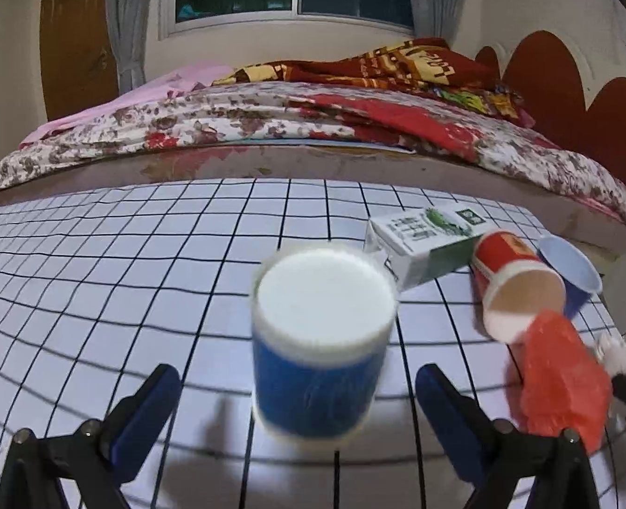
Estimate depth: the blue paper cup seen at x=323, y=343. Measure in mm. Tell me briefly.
It's 83 mm away.

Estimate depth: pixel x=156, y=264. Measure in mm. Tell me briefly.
It's 223 mm away.

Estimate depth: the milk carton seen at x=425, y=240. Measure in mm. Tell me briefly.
It's 204 mm away.

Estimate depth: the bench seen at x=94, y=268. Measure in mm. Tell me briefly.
It's 212 mm away.

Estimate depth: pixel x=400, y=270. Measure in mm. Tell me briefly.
It's 205 mm away.

